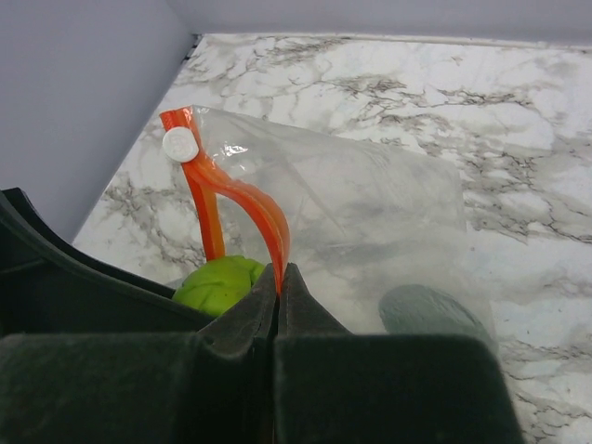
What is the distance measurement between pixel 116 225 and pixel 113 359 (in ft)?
2.04

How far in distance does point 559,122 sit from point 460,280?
7.67 inches

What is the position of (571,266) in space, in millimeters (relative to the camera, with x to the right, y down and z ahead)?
(241, 39, 314)

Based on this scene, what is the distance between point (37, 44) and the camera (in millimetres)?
551

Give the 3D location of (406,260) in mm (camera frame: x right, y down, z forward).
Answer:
(114, 40, 376)

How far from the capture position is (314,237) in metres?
0.43

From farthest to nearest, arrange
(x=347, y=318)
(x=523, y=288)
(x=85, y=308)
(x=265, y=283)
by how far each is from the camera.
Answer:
(x=347, y=318), (x=523, y=288), (x=85, y=308), (x=265, y=283)

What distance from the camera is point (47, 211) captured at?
24.70 inches

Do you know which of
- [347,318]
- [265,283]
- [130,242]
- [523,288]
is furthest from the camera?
[130,242]

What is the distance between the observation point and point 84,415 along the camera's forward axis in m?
0.03

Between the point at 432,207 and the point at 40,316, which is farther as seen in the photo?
the point at 432,207

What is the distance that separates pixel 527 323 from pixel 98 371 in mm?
362

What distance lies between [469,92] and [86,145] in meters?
0.62

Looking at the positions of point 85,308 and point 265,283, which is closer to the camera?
point 265,283

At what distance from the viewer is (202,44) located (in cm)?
69.7

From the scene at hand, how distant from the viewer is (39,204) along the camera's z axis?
614mm

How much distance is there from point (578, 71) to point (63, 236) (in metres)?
0.79

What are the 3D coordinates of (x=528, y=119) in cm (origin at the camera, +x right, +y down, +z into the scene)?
(24.6, -10.9, 38.1)

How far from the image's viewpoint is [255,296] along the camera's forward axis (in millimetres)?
105

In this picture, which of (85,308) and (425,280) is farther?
(425,280)

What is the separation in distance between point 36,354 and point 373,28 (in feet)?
1.92

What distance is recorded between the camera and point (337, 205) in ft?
1.43

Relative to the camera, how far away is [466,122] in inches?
16.10
